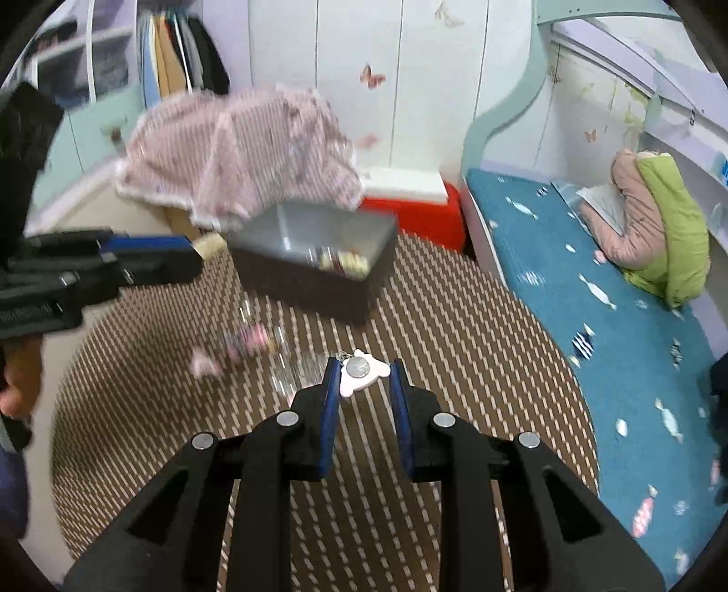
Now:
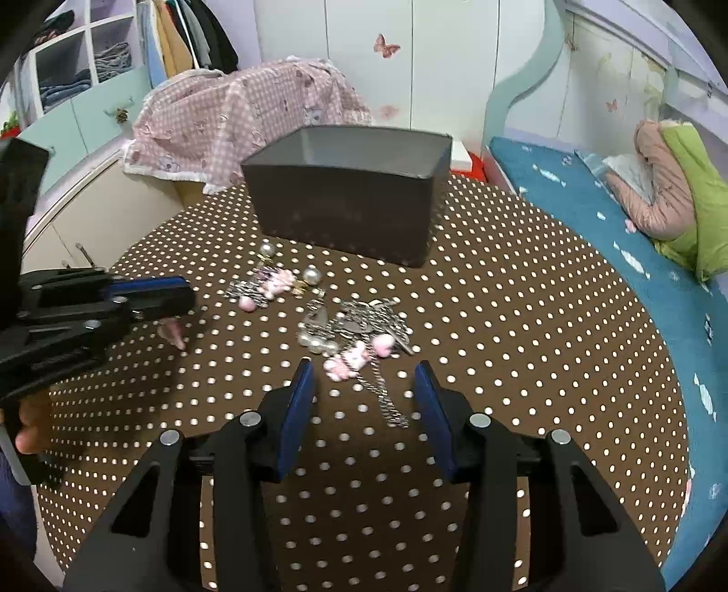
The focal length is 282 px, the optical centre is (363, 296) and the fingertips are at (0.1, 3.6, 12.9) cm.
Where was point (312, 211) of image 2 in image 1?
[281, 281]
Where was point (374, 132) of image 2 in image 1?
[339, 213]
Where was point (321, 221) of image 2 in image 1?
[288, 288]
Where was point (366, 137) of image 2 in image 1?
[331, 219]
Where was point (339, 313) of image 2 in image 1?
[300, 363]
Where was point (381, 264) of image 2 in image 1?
[332, 322]
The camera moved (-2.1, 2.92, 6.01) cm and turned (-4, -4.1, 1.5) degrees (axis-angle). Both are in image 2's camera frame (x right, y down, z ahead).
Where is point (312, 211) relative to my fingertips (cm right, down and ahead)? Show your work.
Match in image 1: (281, 281)
Lens distortion: too large to triangulate
Depth ≈ 18.8 cm
Right of the camera ≈ -3.5 cm
Down from the camera ≈ -6.0 cm
Offset = (right, down, depth) - fingertips = (-3.5, -6.0, 18.8) - (0.1, 3.6, 12.9) = (-3.6, -9.6, 5.9) cm
Between the fingers? no
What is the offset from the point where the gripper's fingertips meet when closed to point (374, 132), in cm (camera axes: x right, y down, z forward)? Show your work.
Match in image 1: (339, 213)
Lens distortion: too large to triangulate
Depth ≈ 20.7 cm
Right of the camera ≈ 0.9 cm
Down from the camera ≈ -13.8 cm
Offset = (right, down, depth) - fingertips = (0.9, -13.8, 20.7) - (0.1, 3.6, 12.9) = (0.8, -17.4, 7.8) cm
Between the fingers? no
